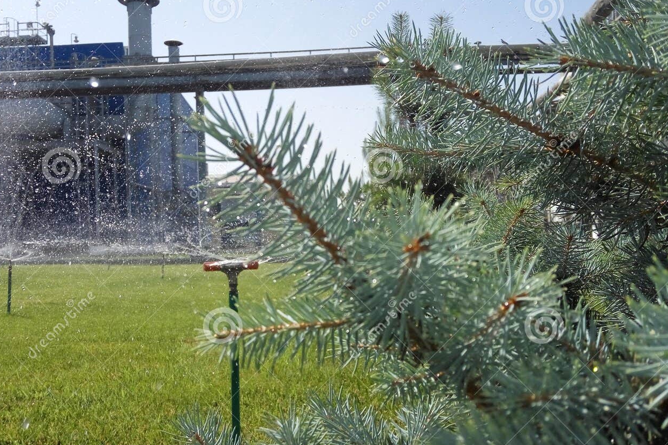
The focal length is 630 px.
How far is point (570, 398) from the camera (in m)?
0.88
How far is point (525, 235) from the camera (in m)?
1.46
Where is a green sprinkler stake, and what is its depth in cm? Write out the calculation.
Pixel: (233, 305)
Endpoints: (230, 261), (238, 444)
Size in the image = sqrt((238 - 230)^2 + (444 - 261)^2) = 183 px
Real size ≈ 60.0 cm
Distance = focal length * real size / size in the image = 630 * 60.0 / 183 = 206.6 cm
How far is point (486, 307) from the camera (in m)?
0.91
